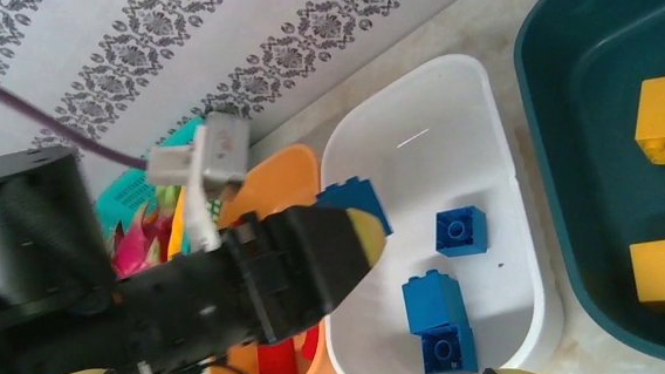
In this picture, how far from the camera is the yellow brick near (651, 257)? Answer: Roughly 24.1 centimeters
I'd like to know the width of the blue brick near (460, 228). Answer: Roughly 3.6 centimeters
